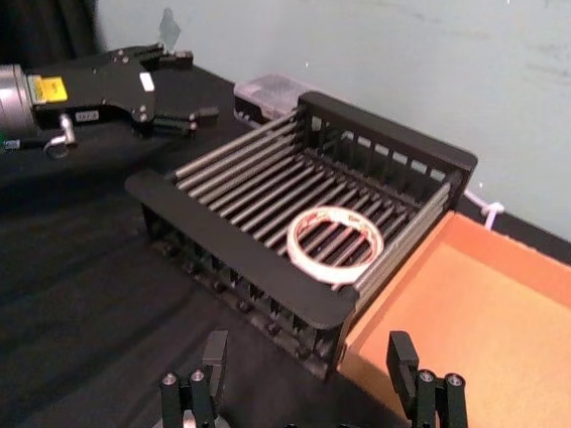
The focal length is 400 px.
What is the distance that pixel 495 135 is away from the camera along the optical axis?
1.455ft

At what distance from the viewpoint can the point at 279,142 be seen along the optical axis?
470 millimetres

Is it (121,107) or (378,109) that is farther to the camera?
(378,109)

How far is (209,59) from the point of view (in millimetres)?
736

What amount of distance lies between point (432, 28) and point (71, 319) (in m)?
0.464

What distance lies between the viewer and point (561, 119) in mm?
393

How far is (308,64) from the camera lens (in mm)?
584

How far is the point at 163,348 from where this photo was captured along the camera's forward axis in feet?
1.019

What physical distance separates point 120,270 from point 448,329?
29.8 cm

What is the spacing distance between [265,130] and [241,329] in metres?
0.216

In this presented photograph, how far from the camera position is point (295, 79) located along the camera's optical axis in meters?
0.613

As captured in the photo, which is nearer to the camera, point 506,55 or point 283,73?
point 506,55

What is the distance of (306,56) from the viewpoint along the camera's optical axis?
0.580 meters

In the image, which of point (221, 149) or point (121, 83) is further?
point (221, 149)

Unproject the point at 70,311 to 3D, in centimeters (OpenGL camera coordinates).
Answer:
(-18.0, -8.2, -33.2)

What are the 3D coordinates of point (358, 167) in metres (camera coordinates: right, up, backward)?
(0.092, 0.058, -0.501)

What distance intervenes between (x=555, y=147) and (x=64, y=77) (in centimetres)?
47.8
